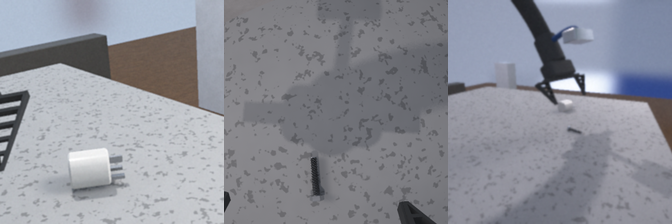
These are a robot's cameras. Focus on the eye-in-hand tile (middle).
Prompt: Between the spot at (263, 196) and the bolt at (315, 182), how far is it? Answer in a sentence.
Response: Going straight from the bolt at (315, 182) to the spot at (263, 196) covers 6.1 centimeters.

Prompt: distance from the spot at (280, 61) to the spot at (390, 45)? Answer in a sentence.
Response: The segment joining the spot at (280, 61) and the spot at (390, 45) has a length of 13.0 centimeters.

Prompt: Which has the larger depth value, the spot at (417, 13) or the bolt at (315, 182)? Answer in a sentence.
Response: Of the spot at (417, 13) and the bolt at (315, 182), the one sitting further away is the spot at (417, 13).

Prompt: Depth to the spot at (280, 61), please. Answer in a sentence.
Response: The distance from the camera to the spot at (280, 61) is 24.9 centimeters.

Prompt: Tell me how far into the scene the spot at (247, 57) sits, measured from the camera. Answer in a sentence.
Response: Along the camera's viewing axis, the spot at (247, 57) is 25.2 centimeters out.

